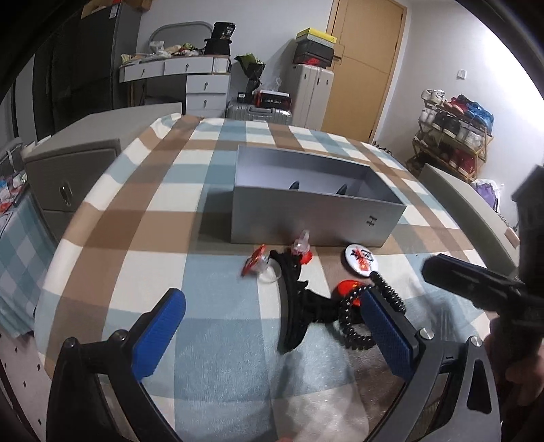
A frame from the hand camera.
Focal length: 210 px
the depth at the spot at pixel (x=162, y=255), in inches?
roughly 6.8 in
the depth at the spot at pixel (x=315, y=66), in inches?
roughly 48.6 in
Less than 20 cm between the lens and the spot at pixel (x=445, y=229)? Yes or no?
no
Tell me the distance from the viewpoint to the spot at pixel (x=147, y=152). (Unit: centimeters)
roughly 31.8 cm
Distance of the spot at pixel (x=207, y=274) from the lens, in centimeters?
roughly 16.7 cm
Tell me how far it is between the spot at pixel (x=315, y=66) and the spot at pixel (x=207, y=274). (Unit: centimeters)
roughly 175.0 cm
